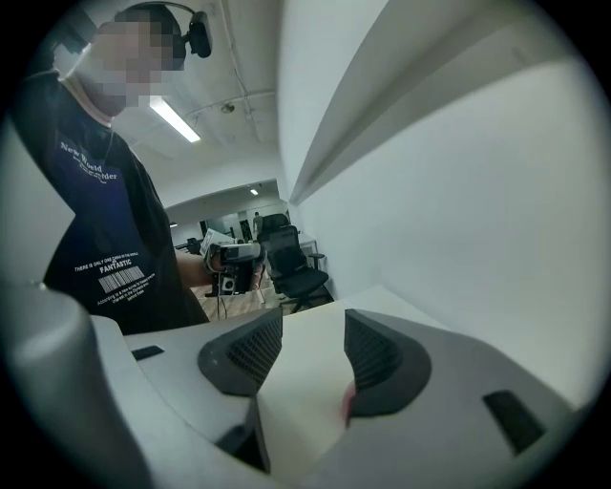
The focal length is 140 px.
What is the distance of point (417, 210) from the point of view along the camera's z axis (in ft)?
1.276

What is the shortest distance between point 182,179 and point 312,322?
4.575 metres

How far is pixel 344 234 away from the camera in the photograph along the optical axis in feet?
3.345

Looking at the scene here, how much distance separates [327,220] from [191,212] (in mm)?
4825

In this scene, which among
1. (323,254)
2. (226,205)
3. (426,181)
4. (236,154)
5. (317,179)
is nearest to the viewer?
(426,181)

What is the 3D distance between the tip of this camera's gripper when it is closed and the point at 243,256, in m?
0.216

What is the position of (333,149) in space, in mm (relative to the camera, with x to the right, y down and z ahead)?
(157, -601, 834)

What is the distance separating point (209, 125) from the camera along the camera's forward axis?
6.803 ft

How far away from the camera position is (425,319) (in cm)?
34.8

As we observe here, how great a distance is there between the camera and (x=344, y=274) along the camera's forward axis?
1.160 meters

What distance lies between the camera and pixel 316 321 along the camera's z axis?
0.485 meters

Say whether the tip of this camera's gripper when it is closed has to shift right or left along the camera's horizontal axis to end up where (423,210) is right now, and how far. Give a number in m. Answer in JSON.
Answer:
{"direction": "right", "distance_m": 0.354}

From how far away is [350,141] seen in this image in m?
0.647

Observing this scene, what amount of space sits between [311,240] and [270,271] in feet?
2.601

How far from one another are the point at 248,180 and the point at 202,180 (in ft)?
4.067

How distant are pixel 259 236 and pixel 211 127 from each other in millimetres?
2745

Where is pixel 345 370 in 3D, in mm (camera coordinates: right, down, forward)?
(88, 317, 283)

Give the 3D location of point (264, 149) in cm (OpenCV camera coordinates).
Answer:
(-114.2, -238.1, 324.1)

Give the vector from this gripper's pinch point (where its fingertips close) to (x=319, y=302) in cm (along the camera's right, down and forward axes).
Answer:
(13.0, 69.7, 161.2)

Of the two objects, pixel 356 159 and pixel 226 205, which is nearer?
pixel 356 159

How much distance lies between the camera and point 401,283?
0.513 m

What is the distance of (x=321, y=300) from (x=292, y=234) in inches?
36.34

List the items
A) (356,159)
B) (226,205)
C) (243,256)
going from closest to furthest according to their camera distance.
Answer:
(243,256) → (356,159) → (226,205)

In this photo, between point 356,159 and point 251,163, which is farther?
point 251,163

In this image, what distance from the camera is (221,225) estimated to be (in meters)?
4.092

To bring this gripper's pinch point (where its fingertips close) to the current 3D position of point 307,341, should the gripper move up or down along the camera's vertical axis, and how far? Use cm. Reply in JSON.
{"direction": "down", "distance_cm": 26.0}
